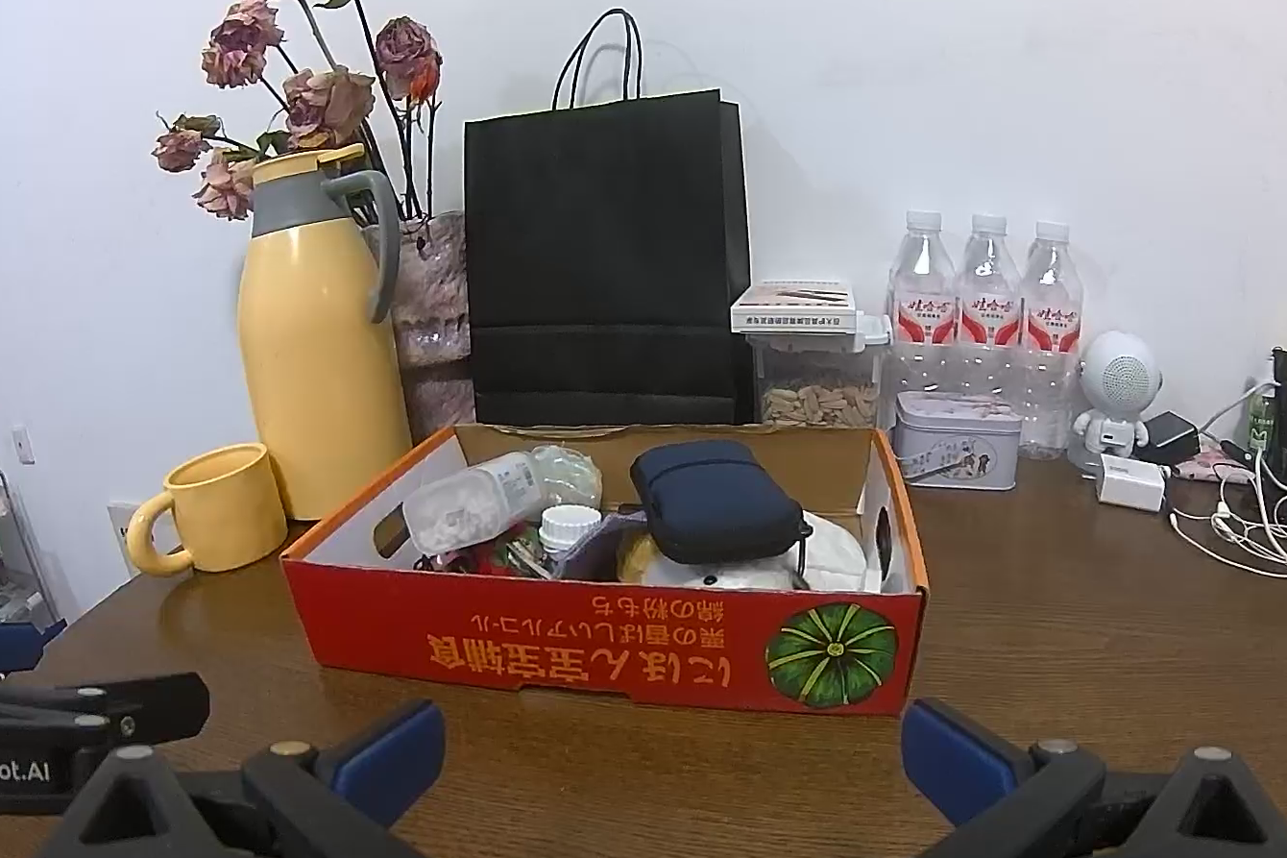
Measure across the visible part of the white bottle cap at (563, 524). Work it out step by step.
True span ≈ 3.7 cm
Edge pixels: (541, 544), (585, 506)
Span in the image = √((585 − 541)² + (544 − 506)²) = 58 px
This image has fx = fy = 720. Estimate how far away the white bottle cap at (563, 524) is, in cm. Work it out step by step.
Distance = focal length × true span ÷ span in the image = 720 × 3.7 ÷ 58 = 45.9 cm
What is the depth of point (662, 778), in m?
0.298
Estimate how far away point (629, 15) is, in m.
0.546
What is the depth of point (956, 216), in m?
0.595
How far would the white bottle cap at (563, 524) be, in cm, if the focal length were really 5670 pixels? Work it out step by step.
Distance = focal length × true span ÷ span in the image = 5670 × 3.7 ÷ 58 = 361.7 cm
